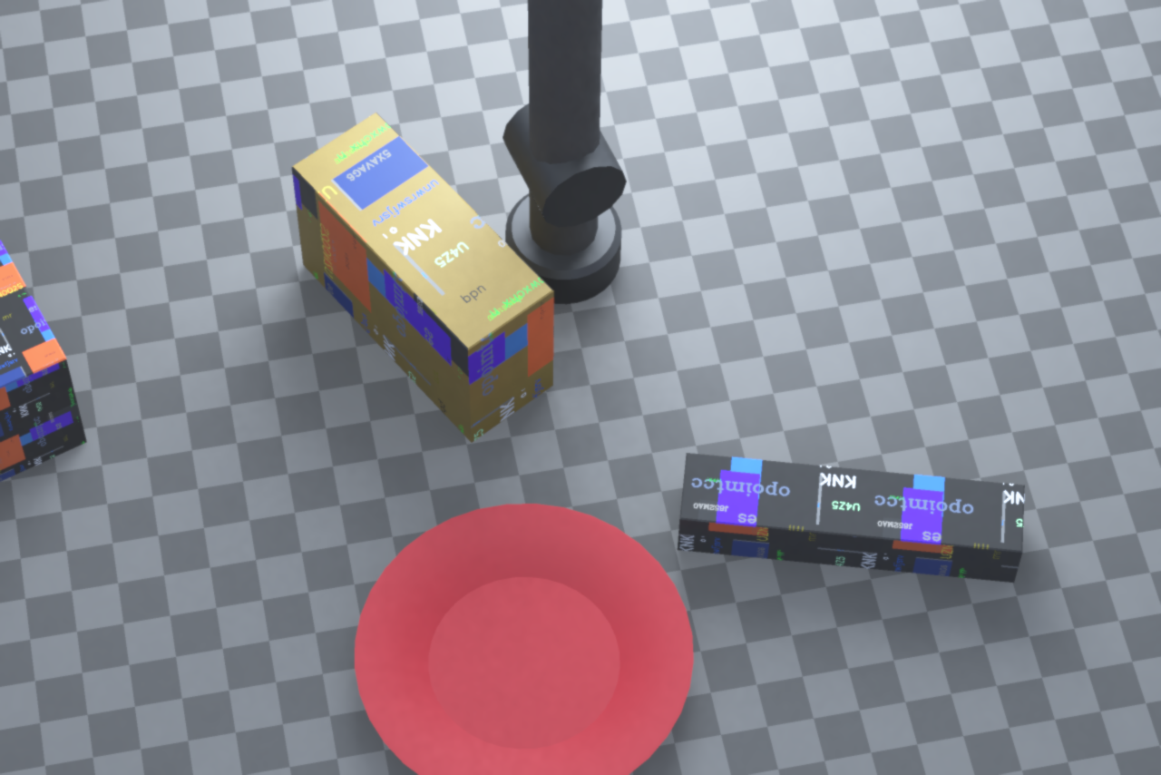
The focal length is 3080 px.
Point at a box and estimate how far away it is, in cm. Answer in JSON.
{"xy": [424, 276], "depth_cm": 177.2}
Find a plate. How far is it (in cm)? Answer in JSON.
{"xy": [523, 647], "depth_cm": 175.9}
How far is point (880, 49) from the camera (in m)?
1.99
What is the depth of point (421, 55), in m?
1.99
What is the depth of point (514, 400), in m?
1.83
